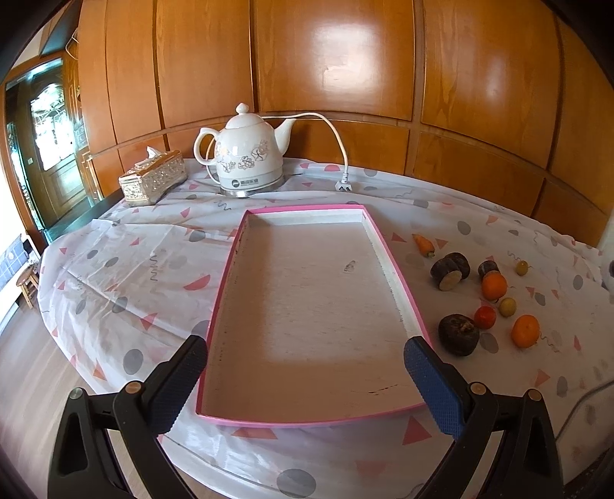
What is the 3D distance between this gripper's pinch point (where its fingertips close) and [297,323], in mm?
98

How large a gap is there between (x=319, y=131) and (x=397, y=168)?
201 mm

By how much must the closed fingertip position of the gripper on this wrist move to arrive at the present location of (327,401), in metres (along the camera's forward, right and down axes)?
(0.036, 0.018, 0.072)

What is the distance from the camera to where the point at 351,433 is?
0.15 meters

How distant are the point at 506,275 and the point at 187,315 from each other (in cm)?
46.2

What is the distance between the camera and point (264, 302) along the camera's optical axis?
24.6 cm

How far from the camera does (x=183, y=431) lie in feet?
0.49

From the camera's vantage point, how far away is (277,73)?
1.350ft

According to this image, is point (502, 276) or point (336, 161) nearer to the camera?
point (502, 276)

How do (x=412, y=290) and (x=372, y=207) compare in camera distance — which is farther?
(x=372, y=207)

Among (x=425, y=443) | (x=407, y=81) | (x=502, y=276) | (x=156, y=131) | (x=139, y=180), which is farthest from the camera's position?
(x=156, y=131)

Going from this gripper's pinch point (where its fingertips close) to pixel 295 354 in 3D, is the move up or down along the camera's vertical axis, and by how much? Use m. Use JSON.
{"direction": "down", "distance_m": 0.043}

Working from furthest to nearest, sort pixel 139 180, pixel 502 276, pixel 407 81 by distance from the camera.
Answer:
1. pixel 139 180
2. pixel 407 81
3. pixel 502 276

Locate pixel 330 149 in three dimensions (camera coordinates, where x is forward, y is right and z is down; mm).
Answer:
(506, 59, -279)

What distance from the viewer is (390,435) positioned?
141 millimetres

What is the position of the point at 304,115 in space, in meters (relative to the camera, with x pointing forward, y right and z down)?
(0.468, -0.001, -0.353)

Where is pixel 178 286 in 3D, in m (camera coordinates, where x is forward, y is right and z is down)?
(0.272, -0.162, 0.024)

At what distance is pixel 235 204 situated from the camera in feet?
1.37

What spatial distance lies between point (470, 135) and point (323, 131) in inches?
13.46

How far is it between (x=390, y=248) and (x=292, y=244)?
138mm

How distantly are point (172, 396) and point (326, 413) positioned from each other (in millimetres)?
130

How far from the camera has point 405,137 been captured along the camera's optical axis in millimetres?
429

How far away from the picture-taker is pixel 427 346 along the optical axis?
9.1 centimetres

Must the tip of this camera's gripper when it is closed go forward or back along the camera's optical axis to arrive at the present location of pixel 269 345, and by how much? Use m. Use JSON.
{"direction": "forward", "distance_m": 0.077}

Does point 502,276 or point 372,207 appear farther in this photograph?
point 372,207

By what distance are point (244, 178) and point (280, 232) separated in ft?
0.59

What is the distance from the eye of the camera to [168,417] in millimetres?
62
